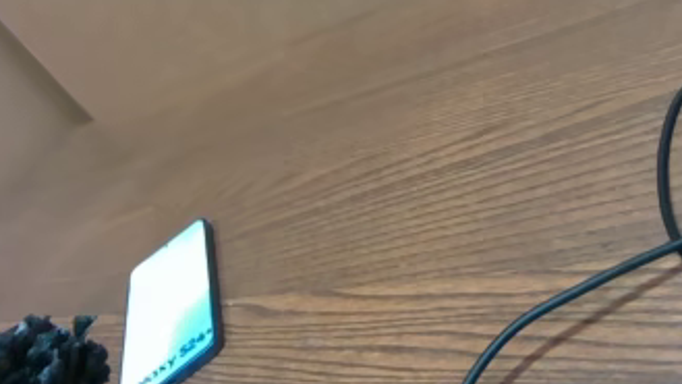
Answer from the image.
Check: the phone lies to the left of the end effector?
=> Yep.
Looking down the gripper's axis, how far ahead of the tips is the phone (millimeters)? Leave out the unit.
=> 266
